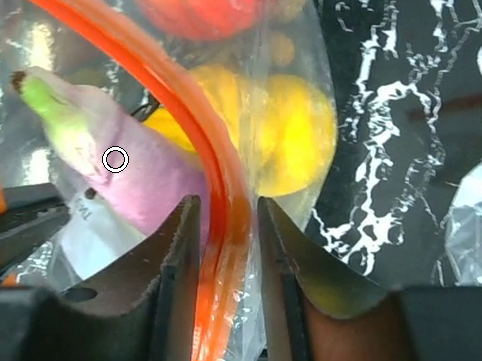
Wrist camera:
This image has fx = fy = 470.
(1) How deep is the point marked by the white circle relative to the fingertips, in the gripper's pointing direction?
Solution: 1.9cm
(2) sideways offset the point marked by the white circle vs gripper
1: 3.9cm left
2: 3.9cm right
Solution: 1: 3.9cm left
